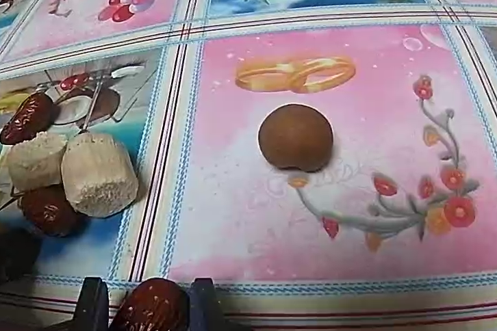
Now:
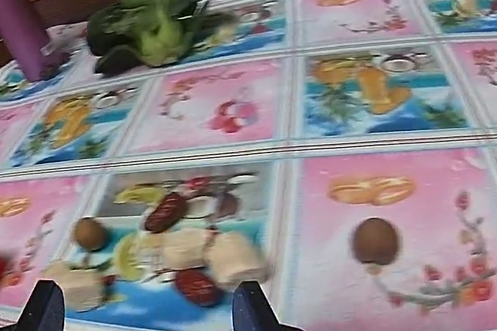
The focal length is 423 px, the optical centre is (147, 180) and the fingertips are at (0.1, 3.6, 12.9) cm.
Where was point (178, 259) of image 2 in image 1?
[24, 176]
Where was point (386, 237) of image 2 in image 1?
[313, 133]
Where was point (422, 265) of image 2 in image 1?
[368, 174]
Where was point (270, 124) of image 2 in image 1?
[168, 7]
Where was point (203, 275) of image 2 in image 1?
[58, 196]
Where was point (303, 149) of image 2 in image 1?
[206, 30]
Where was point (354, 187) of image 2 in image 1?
[271, 70]
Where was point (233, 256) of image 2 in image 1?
[88, 166]
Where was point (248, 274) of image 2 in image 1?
[108, 190]
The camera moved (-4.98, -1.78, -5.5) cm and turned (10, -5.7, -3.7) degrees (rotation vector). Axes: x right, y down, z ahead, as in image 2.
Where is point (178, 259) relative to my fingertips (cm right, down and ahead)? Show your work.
In image 1: (24, 176)
Lens distortion: small
With the camera's turn undone = (24, 176) rotated by (-10, 5.7, 3.7) degrees = (66, 243)
Shift in x = 66 - 178 = -112 px
Pixels from centre = 66 - 147 = -81 px
Depth = (focal length × move right - pixels from centre × move ahead) / shift = (423 × (-4.98) - (-81) × (-5.5)) / (-112) = (-2106.54 - 445.5) / (-112) = -2552.04 / (-112) = 22.8 cm
Right of the camera = (x - centre x) × depth / focal length = (178 - 147) × 22.8 / 423 = 1.7 cm
Down from the camera = (y - centre y) × depth / focal length = (259 - 180) × 22.8 / 423 = 4.3 cm
Offset = (right, down, depth) - fingertips = (1.7, 4.3, 22.8) - (0.1, 3.6, 12.9) = (1.6, 0.7, 9.9) cm
Would the fingertips close on that exact spot? no
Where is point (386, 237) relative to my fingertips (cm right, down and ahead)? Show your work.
In image 1: (313, 133)
Lens distortion: too large to triangulate
Estimated depth ≈ 18.2 cm
Right of the camera ≈ 11.7 cm
Down from the camera ≈ 2.8 cm
Offset = (right, down, depth) - fingertips = (11.7, 2.8, 18.2) - (0.1, 3.6, 12.9) = (11.6, -0.8, 5.3) cm
Would the fingertips close on that exact spot? no
